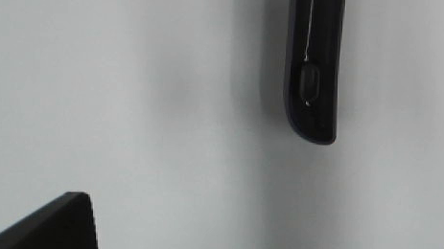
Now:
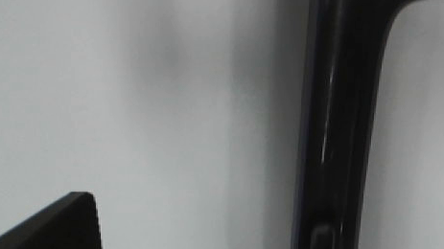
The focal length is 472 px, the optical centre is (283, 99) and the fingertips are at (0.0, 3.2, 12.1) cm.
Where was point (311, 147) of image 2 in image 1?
[300, 6]
